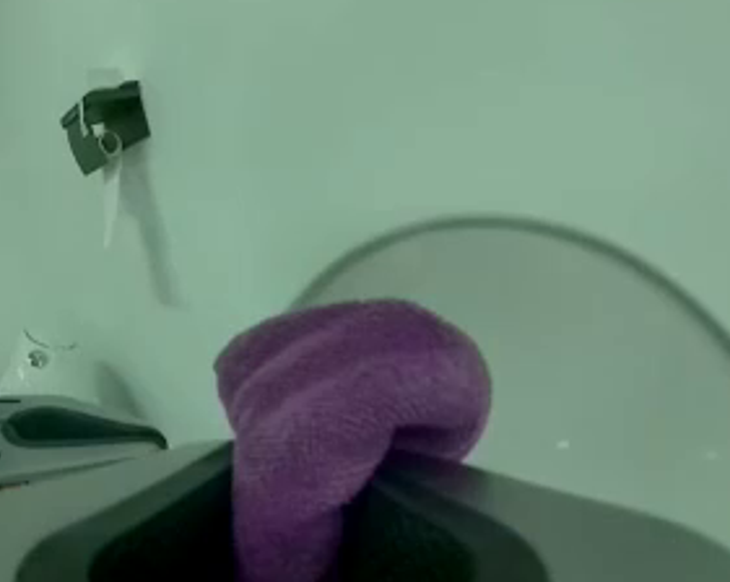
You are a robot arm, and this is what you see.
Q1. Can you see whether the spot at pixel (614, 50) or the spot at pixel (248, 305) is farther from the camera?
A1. spot at pixel (248, 305)

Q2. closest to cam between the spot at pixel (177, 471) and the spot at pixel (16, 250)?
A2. spot at pixel (177, 471)

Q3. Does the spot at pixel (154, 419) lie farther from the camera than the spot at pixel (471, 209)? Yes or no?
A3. Yes

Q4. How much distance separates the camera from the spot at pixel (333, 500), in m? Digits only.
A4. 0.083

